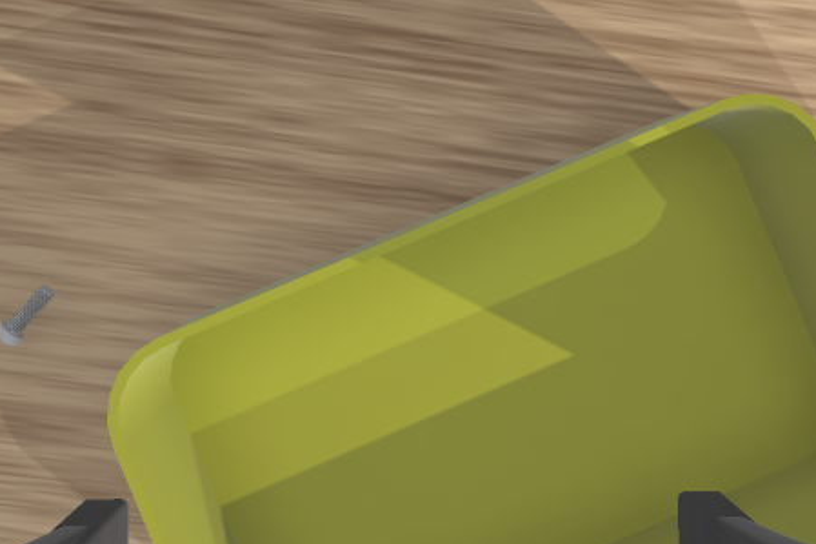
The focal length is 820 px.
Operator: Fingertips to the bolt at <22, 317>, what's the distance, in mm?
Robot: roughly 306 millimeters
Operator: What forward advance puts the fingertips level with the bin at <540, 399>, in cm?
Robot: That'd be 25.7 centimeters.
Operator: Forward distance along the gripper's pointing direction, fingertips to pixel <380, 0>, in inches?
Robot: 10.1 inches along the approach axis.
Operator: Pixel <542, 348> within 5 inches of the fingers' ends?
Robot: no
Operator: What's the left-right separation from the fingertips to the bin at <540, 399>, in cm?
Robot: Something like 6.9 centimeters to the right.
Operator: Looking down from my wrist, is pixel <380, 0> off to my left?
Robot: yes
